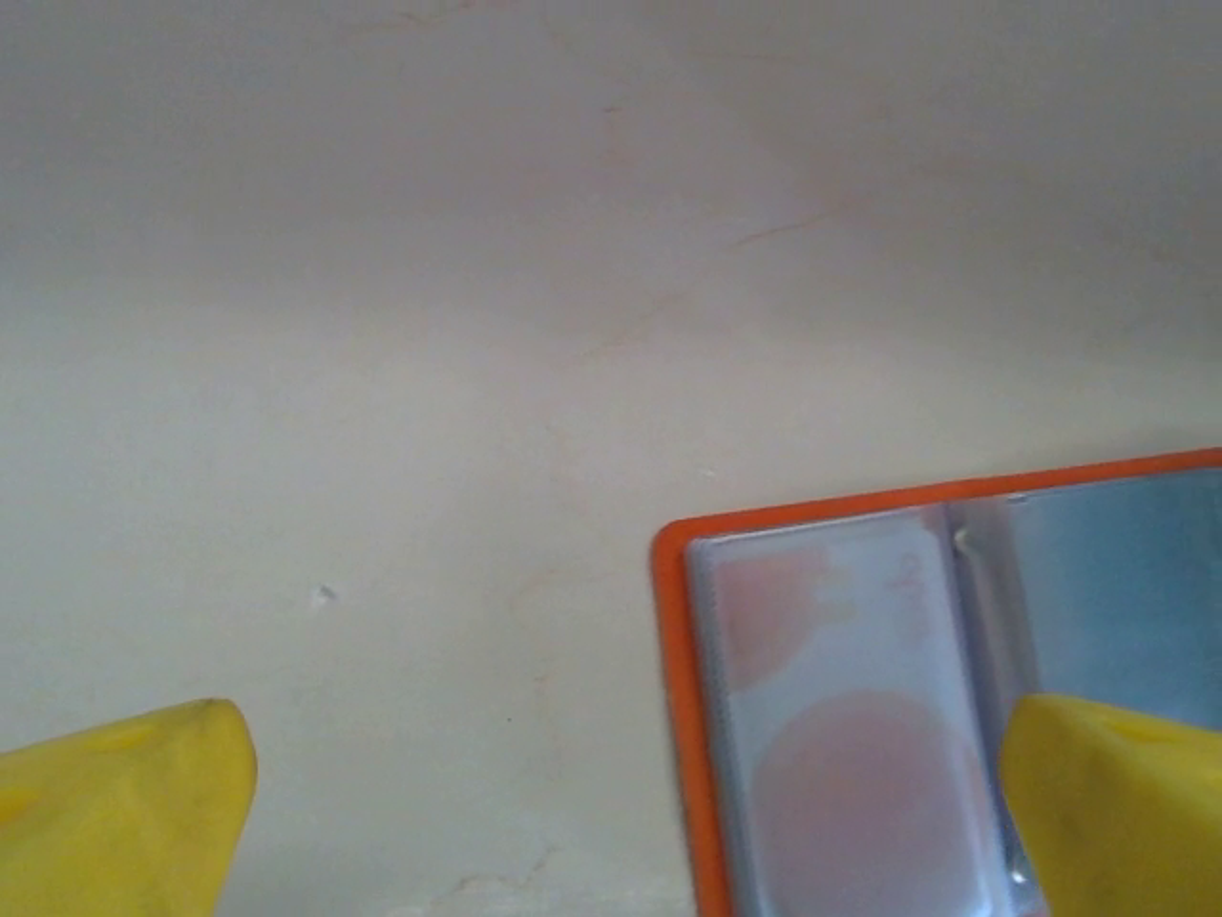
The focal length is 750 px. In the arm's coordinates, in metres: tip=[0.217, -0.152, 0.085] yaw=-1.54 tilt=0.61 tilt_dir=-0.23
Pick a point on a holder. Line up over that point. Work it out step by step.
Holder: pixel (860, 707)
Spot straight below the gripper: (566, 662)
Offset right in the image ≈ 0.068 m
Offset up in the image ≈ -0.013 m
Image right, in the arm's axes = (cos(yaw), sin(yaw)) = (cos(-1.54), sin(-1.54)) = (0.031, -1.000)
Image up, in the arm's axes = (-sin(yaw), cos(yaw)) = (1.000, 0.031)
Move = offset right × image right + offset up × image up = 0.068 × (0.031, -1.000) + (-0.013) × (1.000, 0.031) = (-0.011, -0.068) m
New position = tip + move = (0.217, -0.152) + (-0.011, -0.068) = (0.206, -0.220) m
Length of the move = √((-0.011)² + (-0.068)²) = 0.069 m
Lined up already (within 0.02 m)? 0.069 ≥ 0.02, so no
